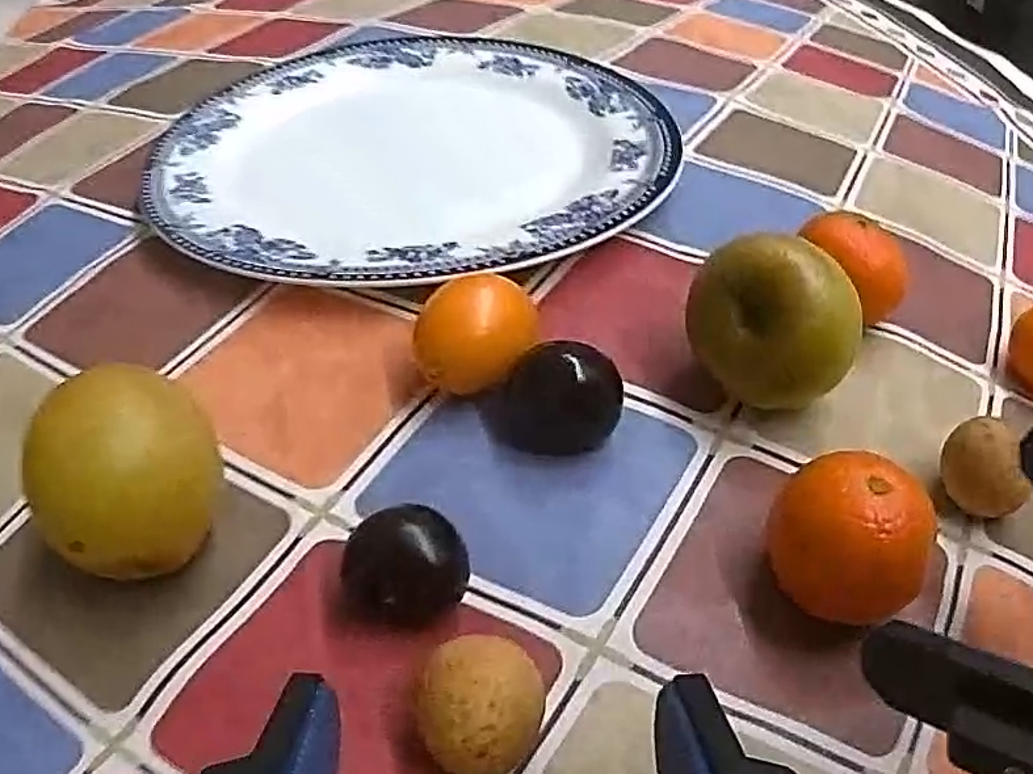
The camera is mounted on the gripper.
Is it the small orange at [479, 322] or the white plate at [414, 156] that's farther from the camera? the white plate
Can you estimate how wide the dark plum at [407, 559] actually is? 2.7 centimetres
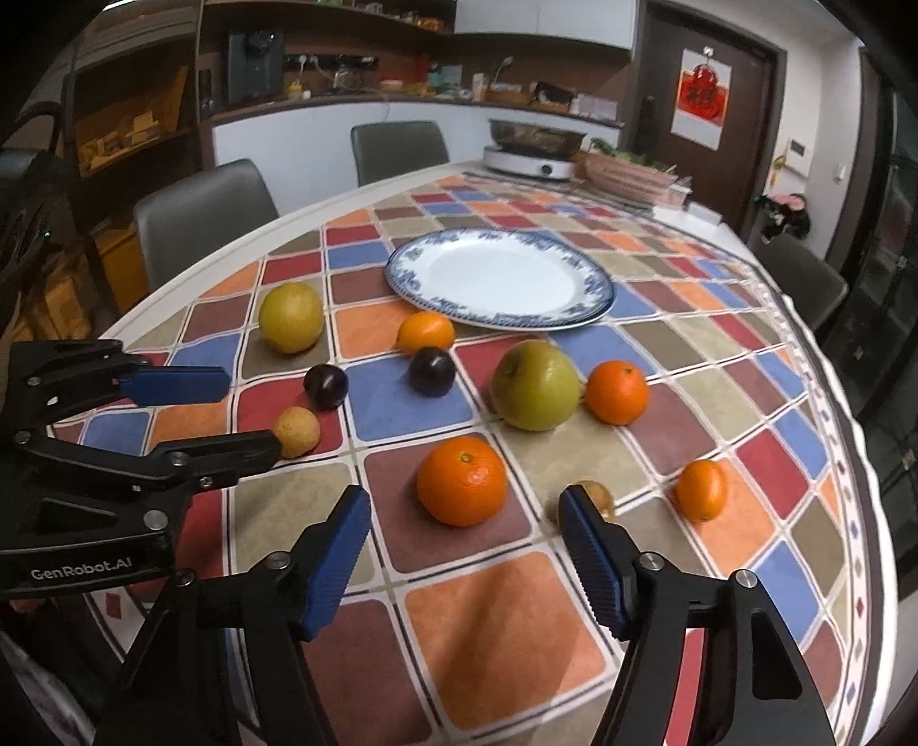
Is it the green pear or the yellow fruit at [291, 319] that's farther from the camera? the yellow fruit
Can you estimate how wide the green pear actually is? 4.8 centimetres
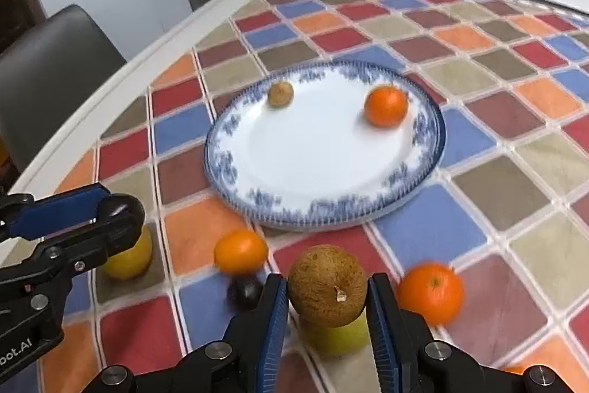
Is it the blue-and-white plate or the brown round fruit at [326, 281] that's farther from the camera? the blue-and-white plate
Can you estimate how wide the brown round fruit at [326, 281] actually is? 2.6 centimetres
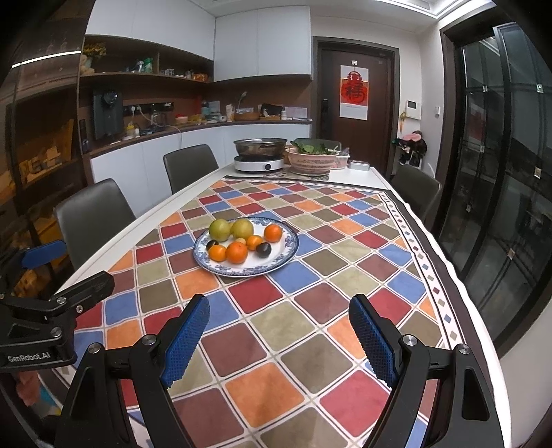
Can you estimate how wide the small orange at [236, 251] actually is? 4.0 centimetres
